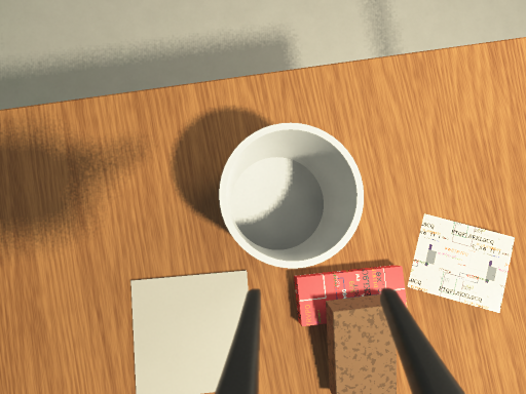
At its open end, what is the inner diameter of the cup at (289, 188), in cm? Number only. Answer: 9
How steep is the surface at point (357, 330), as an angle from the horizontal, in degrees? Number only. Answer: 15
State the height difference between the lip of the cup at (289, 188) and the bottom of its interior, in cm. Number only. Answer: 7
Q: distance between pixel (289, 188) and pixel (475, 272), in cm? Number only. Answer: 18
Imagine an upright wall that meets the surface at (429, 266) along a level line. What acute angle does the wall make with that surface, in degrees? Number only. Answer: 80
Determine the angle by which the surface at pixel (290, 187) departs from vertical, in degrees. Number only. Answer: 90
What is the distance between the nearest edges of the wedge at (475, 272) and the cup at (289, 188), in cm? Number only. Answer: 9
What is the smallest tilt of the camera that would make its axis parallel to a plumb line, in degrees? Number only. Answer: 8
